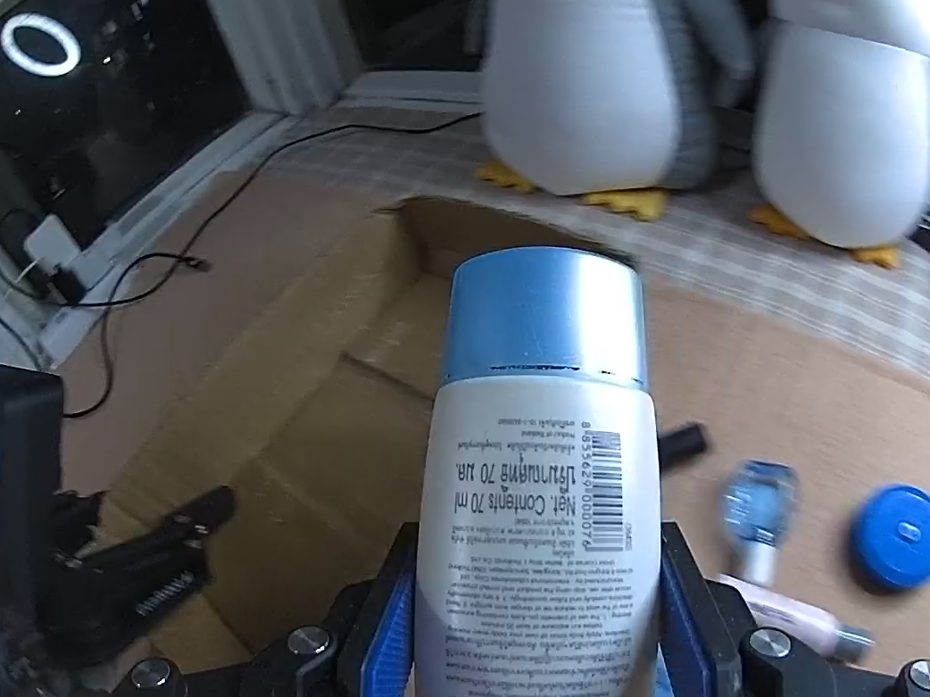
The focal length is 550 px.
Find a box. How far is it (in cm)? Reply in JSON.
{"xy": [309, 416], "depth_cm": 29.9}
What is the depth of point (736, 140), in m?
0.391
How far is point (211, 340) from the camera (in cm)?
36.2
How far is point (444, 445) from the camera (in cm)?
10.3
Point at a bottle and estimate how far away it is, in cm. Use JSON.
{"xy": [536, 557], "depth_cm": 9.1}
